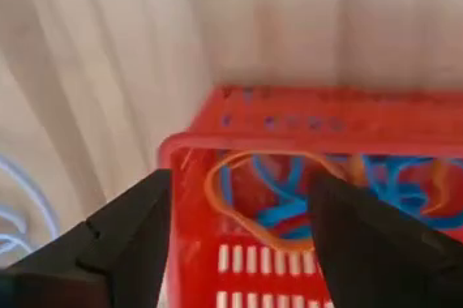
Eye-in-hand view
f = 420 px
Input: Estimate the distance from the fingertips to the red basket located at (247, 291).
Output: About 107 mm from the red basket located at (247, 291).
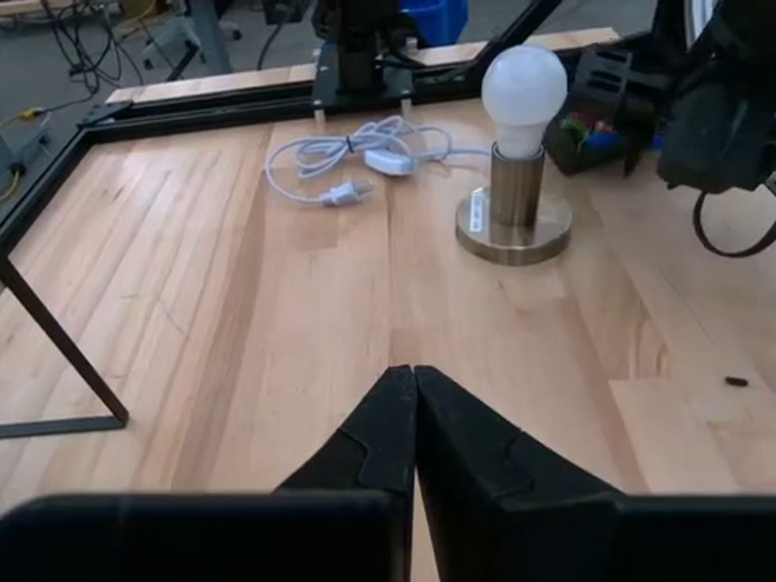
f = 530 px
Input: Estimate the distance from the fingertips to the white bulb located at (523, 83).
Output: About 318 mm from the white bulb located at (523, 83).
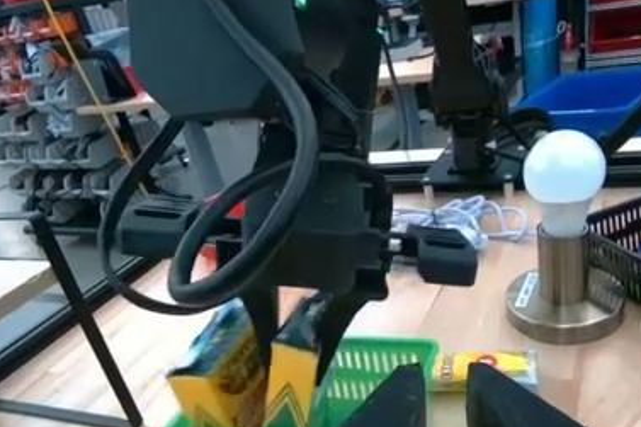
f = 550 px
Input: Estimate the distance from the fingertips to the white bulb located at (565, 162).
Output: About 323 mm from the white bulb located at (565, 162).
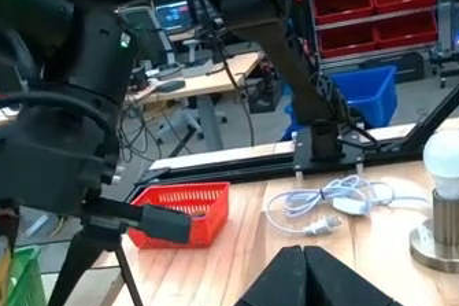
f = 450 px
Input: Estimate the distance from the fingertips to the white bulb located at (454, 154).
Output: About 415 mm from the white bulb located at (454, 154).
